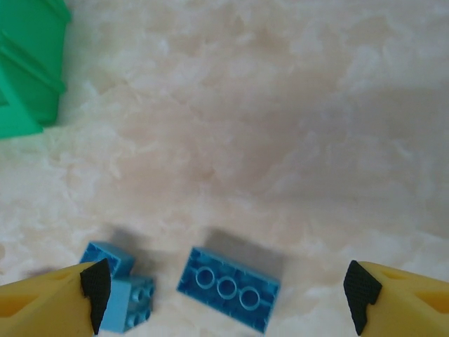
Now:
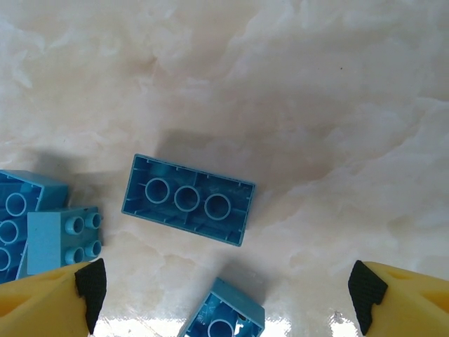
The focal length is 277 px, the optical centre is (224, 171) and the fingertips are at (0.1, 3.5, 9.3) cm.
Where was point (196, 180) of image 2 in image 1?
[235, 273]
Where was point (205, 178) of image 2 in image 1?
[242, 273]
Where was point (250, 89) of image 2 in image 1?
[283, 205]
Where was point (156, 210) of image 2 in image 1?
[200, 291]
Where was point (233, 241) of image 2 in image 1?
[259, 330]
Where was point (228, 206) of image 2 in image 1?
[257, 300]
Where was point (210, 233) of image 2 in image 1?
[241, 318]
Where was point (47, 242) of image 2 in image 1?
[117, 305]
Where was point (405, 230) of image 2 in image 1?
out of view
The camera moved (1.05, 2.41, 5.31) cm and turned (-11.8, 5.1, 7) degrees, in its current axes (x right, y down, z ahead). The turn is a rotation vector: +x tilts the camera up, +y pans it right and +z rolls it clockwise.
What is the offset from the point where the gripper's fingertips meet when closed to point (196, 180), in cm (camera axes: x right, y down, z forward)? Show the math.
In image 1: (235, 273)
Lens distortion: small
Corrected for the turn = (235, 273) rotated by (11.8, -5.1, -7) degrees = (219, 212)
Disparity in y = 212 - 180 = 32 px
Pixels from centre = 212 - 171 = 41 px
Depth = (focal length * move down - pixels from centre * move ahead) / disparity = (277 * 2.41 - 41 * 5.31) / 32 = (667.57 - 217.71) / 32 = 449.86 / 32 = 14.1 cm
Right of the camera = (x - centre x) * depth / focal length = (196 - 224) * 14.1 / 277 = -1.4 cm
Down from the camera = (y - centre y) * depth / focal length = (180 - 171) * 14.1 / 277 = 0.5 cm
From the fingertips = (right, down, depth) - fingertips = (-1.4, 0.5, 14.1) - (0.1, 3.5, 9.3) = (-1.5, -3.0, 4.8) cm
Would closing now pinch that exact spot? no
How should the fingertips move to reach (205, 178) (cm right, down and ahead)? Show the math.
In image 1: (242, 273)
Lens distortion: small
Corrected for the turn = (242, 273) rotated by (11.8, -5.1, -7) degrees = (225, 211)
Disparity in y = 211 - 178 = 33 px
Pixels from centre = 211 - 171 = 40 px
Depth = (focal length * move down - pixels from centre * move ahead) / disparity = (277 * 2.41 - 40 * 5.31) / 33 = (667.57 - 212.4) / 33 = 455.17 / 33 = 13.8 cm
Right of the camera = (x - centre x) * depth / focal length = (205 - 224) * 13.8 / 277 = -0.9 cm
Down from the camera = (y - centre y) * depth / focal length = (178 - 171) * 13.8 / 277 = 0.3 cm
From the fingertips = (right, down, depth) - fingertips = (-0.9, 0.3, 13.8) - (0.1, 3.5, 9.3) = (-1.0, -3.2, 4.5) cm
Would closing now pinch that exact spot? no
